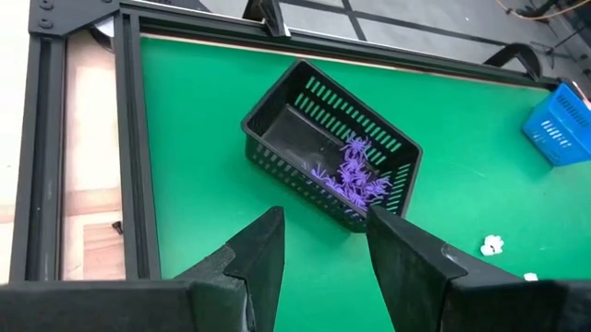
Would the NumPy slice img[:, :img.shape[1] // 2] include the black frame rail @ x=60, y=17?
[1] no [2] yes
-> 2
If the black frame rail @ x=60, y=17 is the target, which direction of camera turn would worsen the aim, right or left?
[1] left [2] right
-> 2
